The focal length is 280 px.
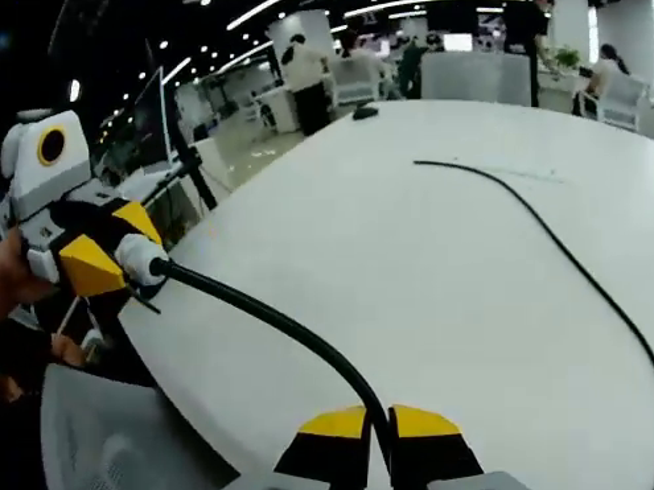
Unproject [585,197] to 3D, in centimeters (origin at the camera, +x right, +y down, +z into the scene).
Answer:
(42.0, -9.5, 31.1)

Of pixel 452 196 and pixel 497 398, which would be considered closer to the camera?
pixel 497 398

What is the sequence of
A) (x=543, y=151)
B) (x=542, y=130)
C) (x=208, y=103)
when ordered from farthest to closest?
(x=208, y=103)
(x=542, y=130)
(x=543, y=151)

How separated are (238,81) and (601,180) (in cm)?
614.8

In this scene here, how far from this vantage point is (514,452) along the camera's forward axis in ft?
0.432

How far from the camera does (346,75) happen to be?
2615mm

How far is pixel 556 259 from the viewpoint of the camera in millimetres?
252

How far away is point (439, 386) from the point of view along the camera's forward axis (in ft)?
0.661

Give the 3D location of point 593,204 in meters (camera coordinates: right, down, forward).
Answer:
(0.422, -0.083, 0.295)

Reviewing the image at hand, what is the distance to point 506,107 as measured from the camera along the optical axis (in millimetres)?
748

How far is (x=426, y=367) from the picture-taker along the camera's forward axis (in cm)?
21.9

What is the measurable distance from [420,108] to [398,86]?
1.951 meters

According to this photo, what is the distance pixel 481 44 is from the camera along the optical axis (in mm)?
2697

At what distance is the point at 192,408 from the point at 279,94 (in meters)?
4.127

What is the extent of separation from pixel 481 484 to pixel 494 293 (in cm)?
25.6

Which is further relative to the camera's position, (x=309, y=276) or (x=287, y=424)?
(x=309, y=276)

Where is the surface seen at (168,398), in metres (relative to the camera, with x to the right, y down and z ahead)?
(-0.217, 0.188, 0.283)

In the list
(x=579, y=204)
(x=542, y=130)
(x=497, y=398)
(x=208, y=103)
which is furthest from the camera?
(x=208, y=103)

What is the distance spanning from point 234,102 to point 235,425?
6.031 metres

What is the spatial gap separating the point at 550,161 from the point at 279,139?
394.4 centimetres

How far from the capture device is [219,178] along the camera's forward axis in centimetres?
200.6

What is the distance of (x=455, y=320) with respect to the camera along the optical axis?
246 mm
